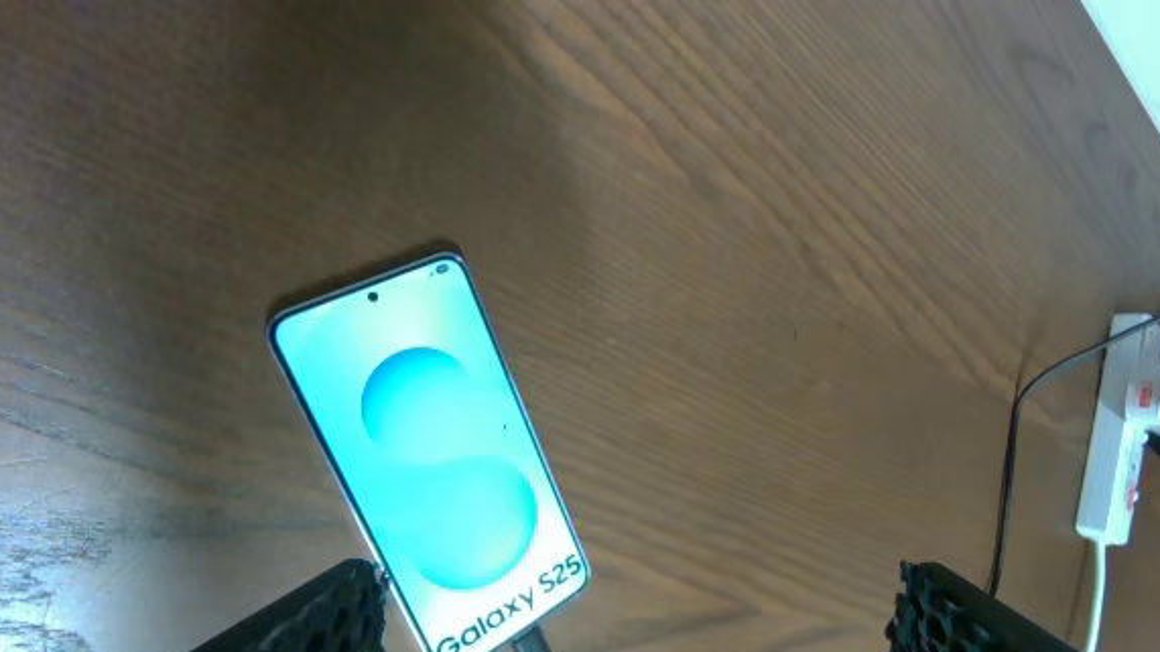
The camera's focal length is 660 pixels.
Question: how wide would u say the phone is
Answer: About 6.9 centimeters

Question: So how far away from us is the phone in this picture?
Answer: About 22.4 centimeters

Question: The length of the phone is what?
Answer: About 14.5 centimeters

